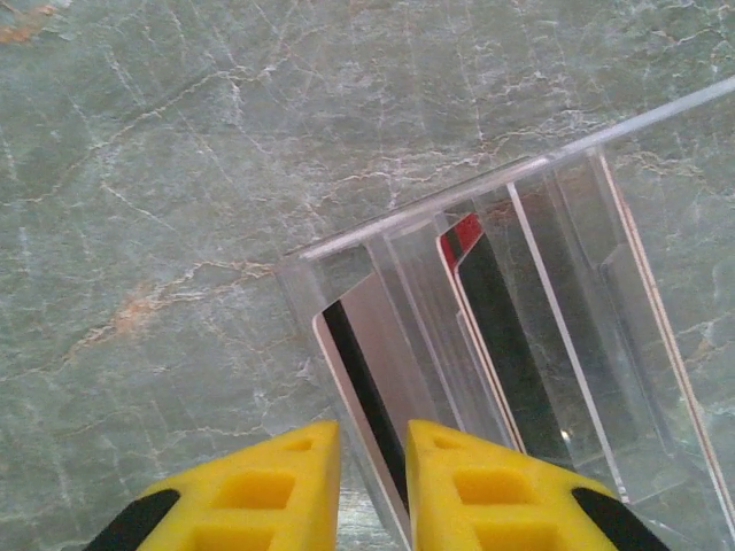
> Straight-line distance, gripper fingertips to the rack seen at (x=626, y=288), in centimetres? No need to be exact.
11 centimetres
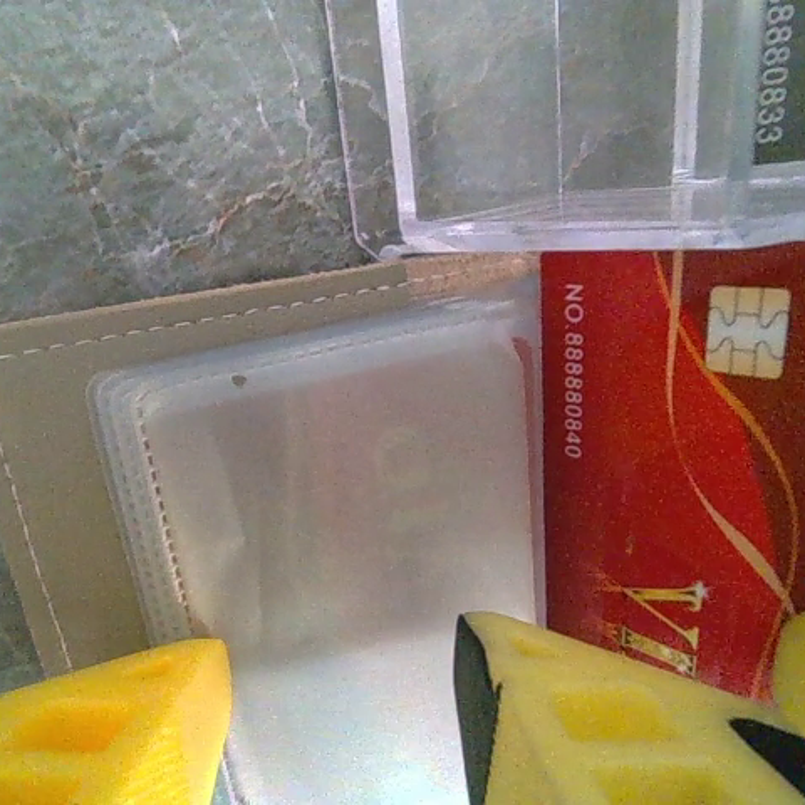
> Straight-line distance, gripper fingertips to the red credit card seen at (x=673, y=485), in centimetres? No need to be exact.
5 centimetres
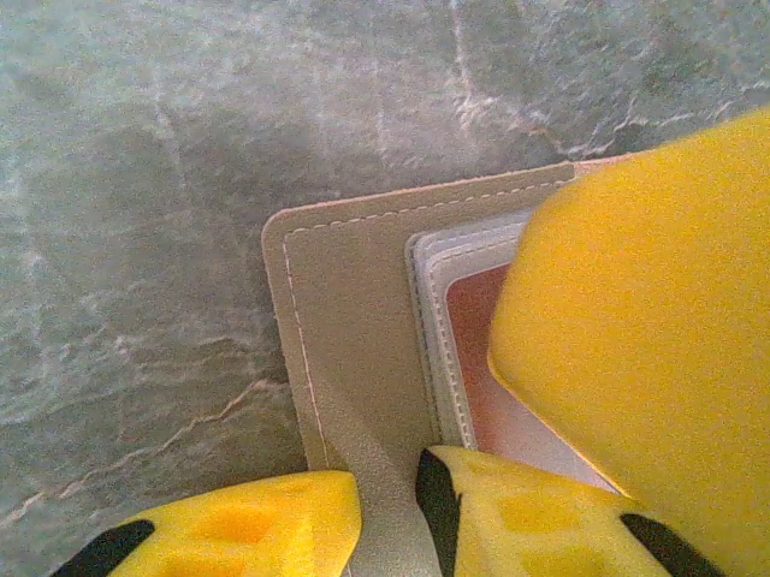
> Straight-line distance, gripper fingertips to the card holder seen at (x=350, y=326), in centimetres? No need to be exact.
3 centimetres
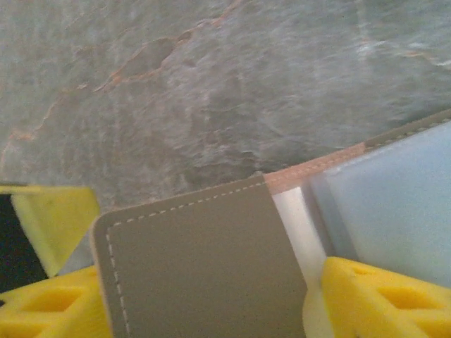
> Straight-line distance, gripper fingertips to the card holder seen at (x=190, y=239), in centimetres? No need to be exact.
3 centimetres
